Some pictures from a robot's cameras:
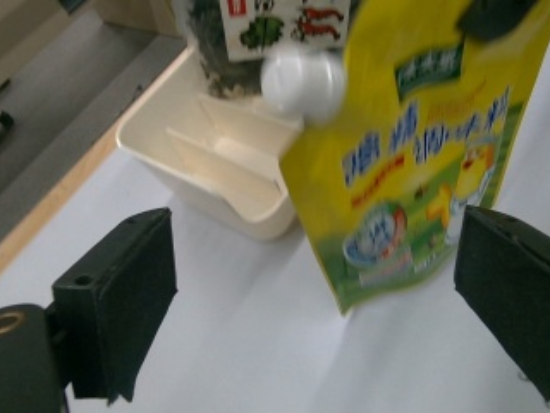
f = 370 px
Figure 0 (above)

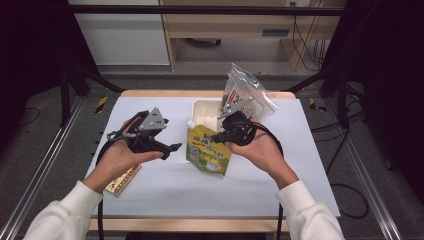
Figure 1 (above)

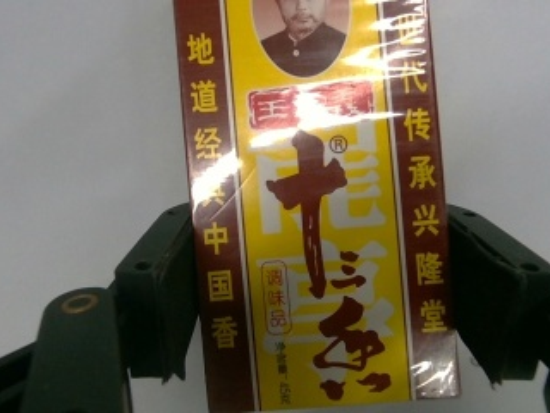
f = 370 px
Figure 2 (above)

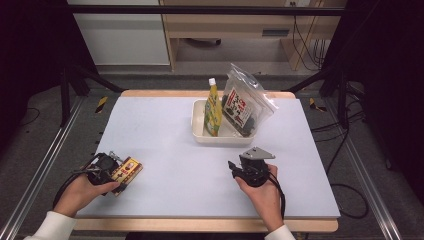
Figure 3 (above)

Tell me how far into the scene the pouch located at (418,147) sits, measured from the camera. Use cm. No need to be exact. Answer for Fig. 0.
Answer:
~17 cm
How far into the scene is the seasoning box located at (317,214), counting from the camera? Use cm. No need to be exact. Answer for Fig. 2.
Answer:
~8 cm
